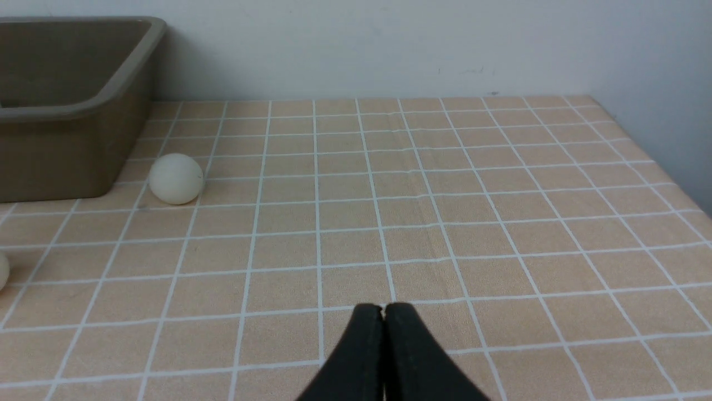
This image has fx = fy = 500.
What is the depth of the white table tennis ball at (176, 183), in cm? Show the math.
Physical size ≈ 4.0 cm
Opposite edges: (176, 153), (176, 204)
Apparent size = 204 - 153 = 51 px
Depth = focal length · physical size / apparent size = 500 · 4.0 / 51 = 39.2 cm
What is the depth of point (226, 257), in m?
0.362
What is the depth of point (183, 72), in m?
0.550
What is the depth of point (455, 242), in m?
0.373
